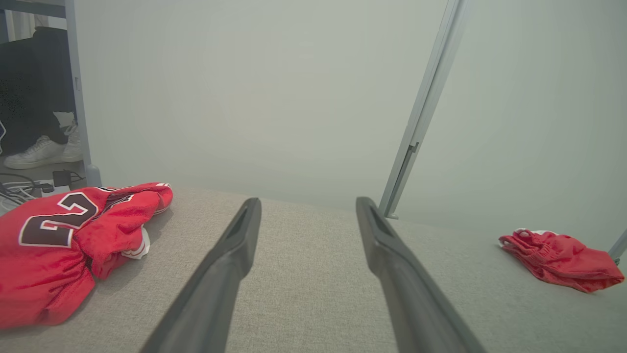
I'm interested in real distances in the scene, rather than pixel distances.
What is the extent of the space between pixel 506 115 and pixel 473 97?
0.407 ft

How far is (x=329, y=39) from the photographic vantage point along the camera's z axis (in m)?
0.631

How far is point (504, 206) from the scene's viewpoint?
32.31 inches

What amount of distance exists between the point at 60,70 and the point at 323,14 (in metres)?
1.111

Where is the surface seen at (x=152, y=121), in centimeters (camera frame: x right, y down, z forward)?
(-46.5, -14.7, 69.4)

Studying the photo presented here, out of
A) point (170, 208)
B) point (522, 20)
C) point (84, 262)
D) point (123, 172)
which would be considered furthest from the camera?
point (123, 172)

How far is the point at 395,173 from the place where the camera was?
77.6 centimetres

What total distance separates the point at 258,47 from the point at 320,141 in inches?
12.05

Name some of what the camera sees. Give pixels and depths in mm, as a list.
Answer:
- shorts (558, 260): 389 mm
- jersey (59, 245): 221 mm

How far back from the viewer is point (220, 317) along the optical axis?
0.063m

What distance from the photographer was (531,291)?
1.158 ft

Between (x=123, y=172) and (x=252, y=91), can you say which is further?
(x=123, y=172)

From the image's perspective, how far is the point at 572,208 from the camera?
0.821 meters

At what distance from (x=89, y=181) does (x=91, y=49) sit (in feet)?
1.329

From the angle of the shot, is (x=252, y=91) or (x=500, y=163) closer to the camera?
(x=252, y=91)

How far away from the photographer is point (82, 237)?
0.235 m

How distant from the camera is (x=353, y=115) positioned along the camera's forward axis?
703mm

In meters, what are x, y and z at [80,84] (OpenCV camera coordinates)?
(-0.654, -0.250, 0.648)
